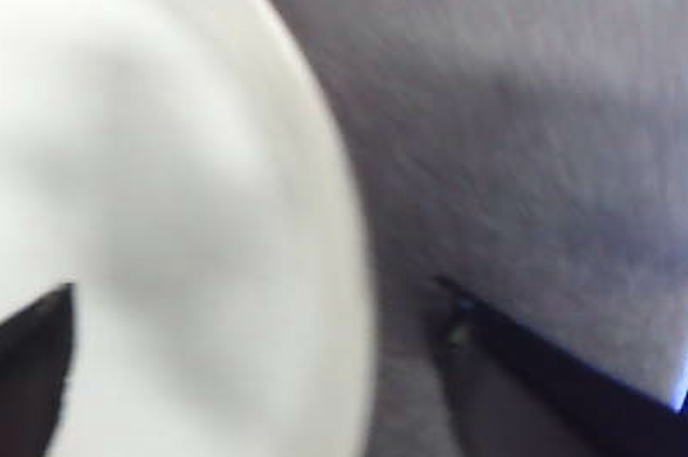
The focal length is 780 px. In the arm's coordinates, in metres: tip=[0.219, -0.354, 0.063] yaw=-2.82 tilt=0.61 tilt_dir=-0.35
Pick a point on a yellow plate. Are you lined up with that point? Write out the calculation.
Yellow plate: at (0, 217)
Where the gripper would land if lowered straight down: (253, 306)
Gap right in the picture: about -0.095 m
Gap up in the picture: about 0.010 m
Picture right, in the arm's axes = (cos(yaw), sin(yaw)) = (cos(-2.82), sin(-2.82)) = (-0.949, -0.316)
Picture up, in the arm's axes = (-sin(yaw), cos(yaw)) = (0.316, -0.949)
Move = gap right * picture right + gap up * picture up = -0.095 * (-0.949, -0.316) + 0.010 * (0.316, -0.949) = (0.093, 0.021) m
Target = tip + move = (0.219, -0.354) + (0.093, 0.021) = (0.312, -0.333) m
Distance to move = sqrt(0.093^2 + 0.021^2) = 0.095 m
Lined up (within 0.02 m)? 0.095 >= 0.02, so no
